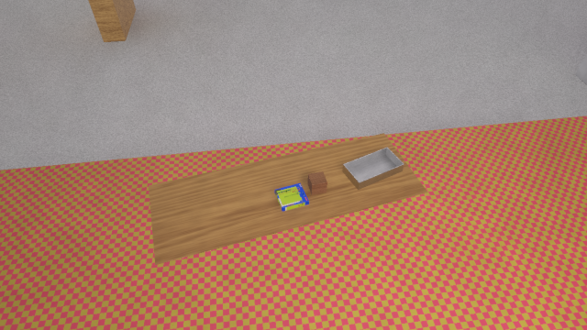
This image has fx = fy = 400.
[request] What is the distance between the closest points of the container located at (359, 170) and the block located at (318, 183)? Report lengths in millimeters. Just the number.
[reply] 68
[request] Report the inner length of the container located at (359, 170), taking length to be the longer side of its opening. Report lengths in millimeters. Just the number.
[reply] 142
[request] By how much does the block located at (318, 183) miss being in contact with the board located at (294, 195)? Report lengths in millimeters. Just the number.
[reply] 17
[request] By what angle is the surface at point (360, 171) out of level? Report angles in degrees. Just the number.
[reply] 0
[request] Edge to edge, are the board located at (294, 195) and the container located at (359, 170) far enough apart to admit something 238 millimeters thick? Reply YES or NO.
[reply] NO
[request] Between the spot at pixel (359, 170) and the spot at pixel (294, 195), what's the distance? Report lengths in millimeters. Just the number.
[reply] 202
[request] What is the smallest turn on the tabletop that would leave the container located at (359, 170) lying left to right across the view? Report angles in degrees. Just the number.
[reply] 28
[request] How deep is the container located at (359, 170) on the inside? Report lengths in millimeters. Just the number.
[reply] 26
